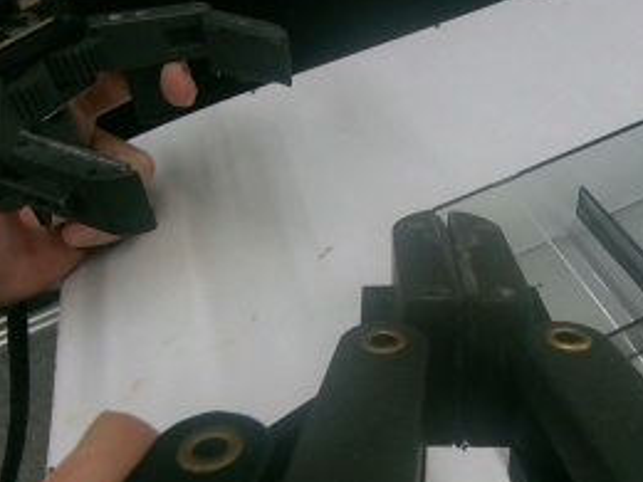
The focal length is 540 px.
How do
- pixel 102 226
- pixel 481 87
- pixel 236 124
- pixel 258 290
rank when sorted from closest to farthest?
1. pixel 102 226
2. pixel 258 290
3. pixel 481 87
4. pixel 236 124

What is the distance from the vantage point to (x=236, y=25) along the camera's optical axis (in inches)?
9.16

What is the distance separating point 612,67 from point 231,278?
0.227 m

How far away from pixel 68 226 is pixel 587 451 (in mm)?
260

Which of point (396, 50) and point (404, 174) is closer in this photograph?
point (404, 174)

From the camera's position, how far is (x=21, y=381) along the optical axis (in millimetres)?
383

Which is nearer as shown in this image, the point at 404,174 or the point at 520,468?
the point at 520,468

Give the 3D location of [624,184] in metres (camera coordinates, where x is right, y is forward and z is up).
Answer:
(0.121, 0.200, 0.023)

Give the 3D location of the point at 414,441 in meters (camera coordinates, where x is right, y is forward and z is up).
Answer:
(0.010, 0.055, -0.021)

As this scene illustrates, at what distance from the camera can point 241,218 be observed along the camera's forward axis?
11.07 inches

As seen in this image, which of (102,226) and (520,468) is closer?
(520,468)

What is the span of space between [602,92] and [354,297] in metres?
0.170

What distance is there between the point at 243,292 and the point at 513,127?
156 mm

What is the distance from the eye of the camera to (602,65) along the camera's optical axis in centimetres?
27.6

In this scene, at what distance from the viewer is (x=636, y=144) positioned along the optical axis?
187mm

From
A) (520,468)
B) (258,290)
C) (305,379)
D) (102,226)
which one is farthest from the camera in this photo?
(258,290)

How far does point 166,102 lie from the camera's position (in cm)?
26.4

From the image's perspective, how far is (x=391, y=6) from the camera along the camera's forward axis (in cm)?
37.9

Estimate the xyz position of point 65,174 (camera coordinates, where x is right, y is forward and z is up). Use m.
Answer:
(-0.073, 0.168, 0.019)

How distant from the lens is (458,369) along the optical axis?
0.081m

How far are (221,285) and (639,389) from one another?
0.216 m

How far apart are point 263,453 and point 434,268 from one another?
0.044m

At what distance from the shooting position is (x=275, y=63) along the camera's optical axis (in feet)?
0.769
